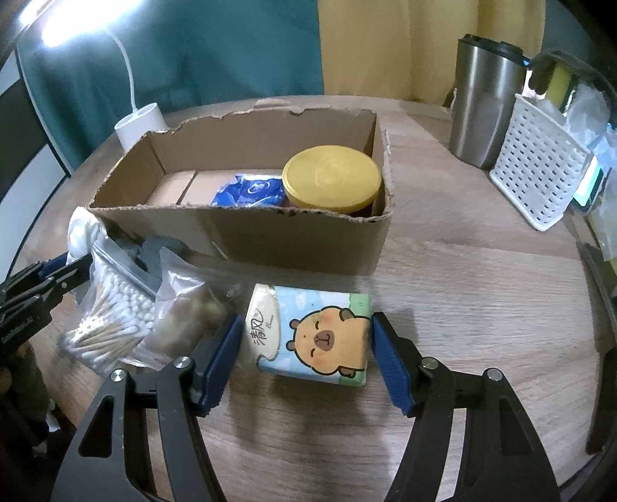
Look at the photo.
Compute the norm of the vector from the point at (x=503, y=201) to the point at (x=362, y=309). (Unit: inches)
about 9 inches
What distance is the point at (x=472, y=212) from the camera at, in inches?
about 7 inches
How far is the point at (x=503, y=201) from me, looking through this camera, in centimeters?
about 19 centimeters
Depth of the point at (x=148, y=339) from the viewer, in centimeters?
about 11 centimeters
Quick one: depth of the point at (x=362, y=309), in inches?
about 4 inches
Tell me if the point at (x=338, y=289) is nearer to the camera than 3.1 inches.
no
